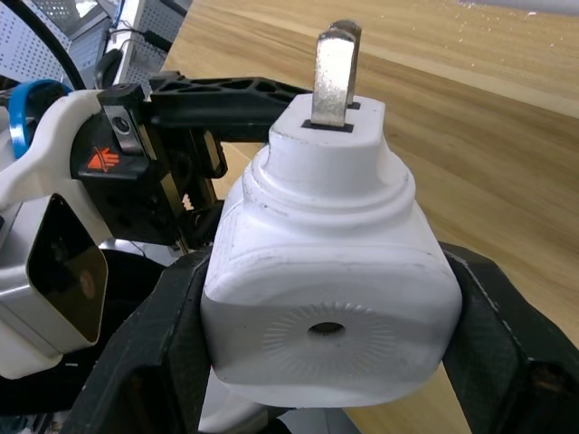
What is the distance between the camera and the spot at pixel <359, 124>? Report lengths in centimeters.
Approx. 7.3 centimetres.
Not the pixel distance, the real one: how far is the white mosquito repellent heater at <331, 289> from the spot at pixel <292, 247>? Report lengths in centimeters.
Approx. 1.1 centimetres.
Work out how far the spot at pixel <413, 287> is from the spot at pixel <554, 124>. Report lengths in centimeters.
Approx. 21.8 centimetres.
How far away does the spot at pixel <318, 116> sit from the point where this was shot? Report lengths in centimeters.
Approx. 7.2 centimetres.
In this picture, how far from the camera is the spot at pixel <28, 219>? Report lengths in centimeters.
Approx. 9.9 centimetres.
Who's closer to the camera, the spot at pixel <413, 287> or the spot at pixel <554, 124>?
The spot at pixel <413, 287>.
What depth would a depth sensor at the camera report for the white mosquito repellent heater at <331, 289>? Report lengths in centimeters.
Approx. 6.8 centimetres.
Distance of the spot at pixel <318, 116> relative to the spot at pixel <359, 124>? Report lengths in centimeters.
Approx. 0.9 centimetres.
